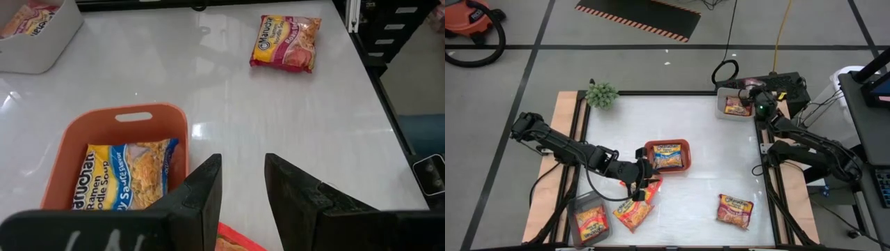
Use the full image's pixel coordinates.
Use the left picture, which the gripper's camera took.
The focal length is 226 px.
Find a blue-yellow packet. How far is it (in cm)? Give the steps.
Location: (128, 182)
Endpoints: (78, 178), (168, 173)
Span in pixels = sqrt((168 - 78)**2 + (178 - 173)**2) = 90 px
Actual span ~ 9.9 cm
Distance from the camera = focal length * actual span / span in pixels = 226 * 9.9 / 90 = 24.9 cm
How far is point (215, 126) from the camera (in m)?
0.34
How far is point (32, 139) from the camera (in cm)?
34.7
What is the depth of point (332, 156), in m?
0.31
